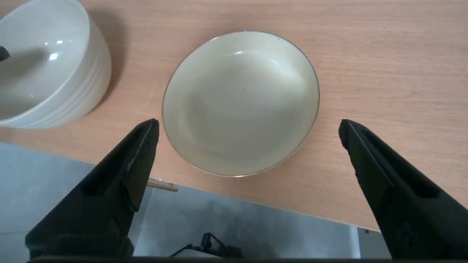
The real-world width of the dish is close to 147mm.
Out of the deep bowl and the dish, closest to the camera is the dish.
